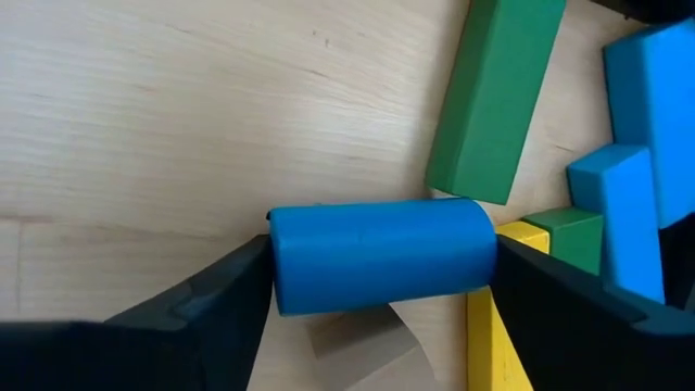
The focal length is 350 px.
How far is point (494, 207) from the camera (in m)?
0.128
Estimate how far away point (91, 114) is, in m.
0.088
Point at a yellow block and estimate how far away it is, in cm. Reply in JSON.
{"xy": [495, 369], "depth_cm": 12.4}
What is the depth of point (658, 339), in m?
0.052
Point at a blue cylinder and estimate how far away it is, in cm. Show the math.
Pixel: (367, 254)
Edge pixels: (276, 262), (496, 245)
Size in the image = sqrt((496 - 276)^2 + (262 - 245)^2) = 221 px
Physical size ≈ 6.0 cm
Distance from the camera = focal length * physical size / size in the image = 350 * 6.0 / 221 = 9.5 cm
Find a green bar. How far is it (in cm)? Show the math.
Pixel: (510, 30)
Edge pixels: (450, 81), (535, 104)
Size in the image = sqrt((535 - 450)^2 + (104 - 81)^2) = 88 px
Physical size ≈ 2.6 cm
Distance from the camera = focal length * physical size / size in the image = 350 * 2.6 / 88 = 10.3 cm
